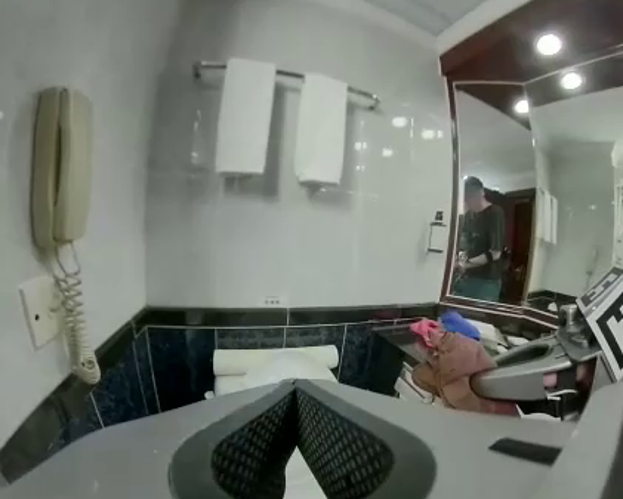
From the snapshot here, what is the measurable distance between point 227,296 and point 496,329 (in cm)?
102.8

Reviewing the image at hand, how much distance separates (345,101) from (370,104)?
18.8cm

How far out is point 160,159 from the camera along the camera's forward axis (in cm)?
55.7

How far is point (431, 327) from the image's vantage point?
784mm

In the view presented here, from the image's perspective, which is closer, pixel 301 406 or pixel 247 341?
pixel 301 406

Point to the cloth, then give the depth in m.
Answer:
[462, 367], 0.188 m

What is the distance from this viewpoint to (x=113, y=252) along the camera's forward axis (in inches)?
15.60

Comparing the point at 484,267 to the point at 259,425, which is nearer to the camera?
the point at 259,425

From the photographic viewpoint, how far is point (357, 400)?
0.266ft

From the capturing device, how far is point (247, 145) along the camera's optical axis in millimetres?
549

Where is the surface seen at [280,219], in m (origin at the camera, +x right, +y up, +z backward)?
(-0.096, 0.093, -0.689)

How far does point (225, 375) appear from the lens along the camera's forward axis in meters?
0.605

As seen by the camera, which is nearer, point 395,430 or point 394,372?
point 395,430

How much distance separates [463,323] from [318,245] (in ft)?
2.001

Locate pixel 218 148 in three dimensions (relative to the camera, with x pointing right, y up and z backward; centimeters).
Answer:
(-23.9, 26.9, -53.7)

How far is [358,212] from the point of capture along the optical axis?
0.775 meters

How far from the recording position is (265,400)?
0.271 feet

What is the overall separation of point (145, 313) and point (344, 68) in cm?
107.9
